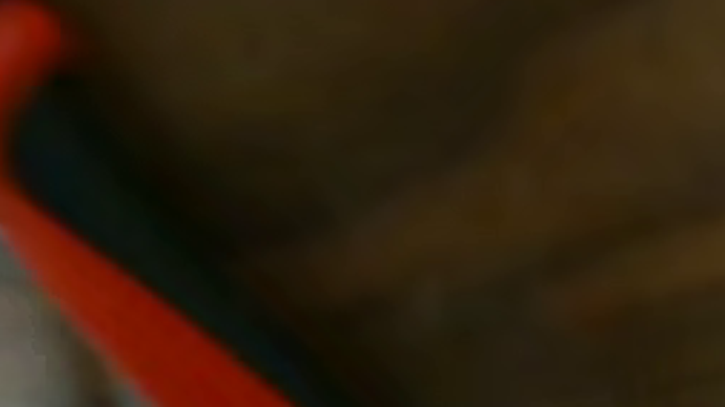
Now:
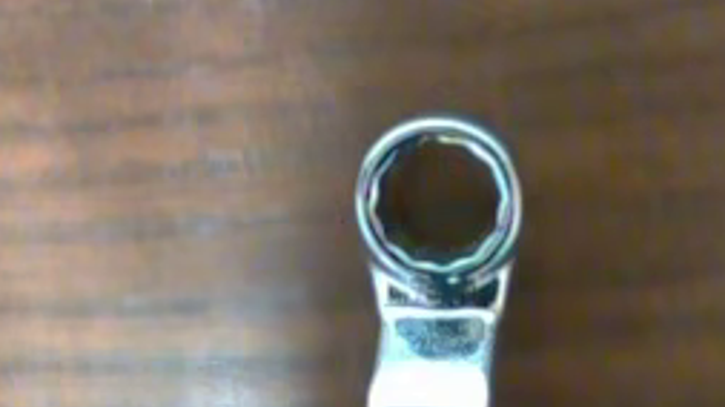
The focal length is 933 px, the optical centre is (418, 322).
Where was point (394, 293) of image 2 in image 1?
moved
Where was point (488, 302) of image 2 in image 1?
moved
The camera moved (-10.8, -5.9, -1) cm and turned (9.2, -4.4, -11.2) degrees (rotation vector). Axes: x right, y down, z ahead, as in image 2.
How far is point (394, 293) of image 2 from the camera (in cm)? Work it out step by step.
Same point in image 1: it moved, so can't triangulate
Depth ≈ 8.7 cm
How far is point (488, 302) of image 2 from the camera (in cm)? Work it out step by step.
Same point in image 1: it moved, so can't triangulate
Depth ≈ 8.6 cm
